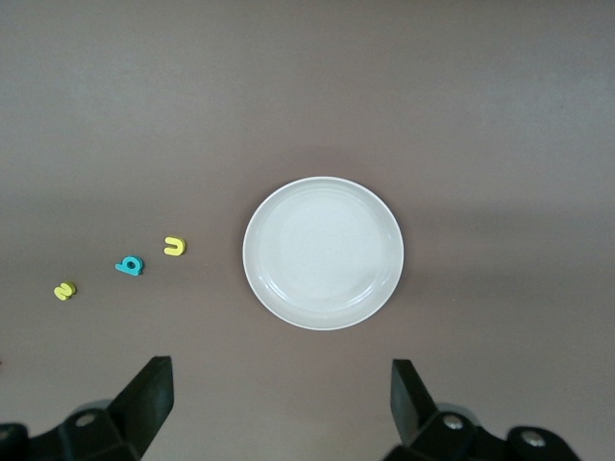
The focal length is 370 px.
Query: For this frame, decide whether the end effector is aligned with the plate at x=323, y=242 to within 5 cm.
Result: Yes
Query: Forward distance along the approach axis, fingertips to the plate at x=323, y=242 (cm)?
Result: About 31.5 cm
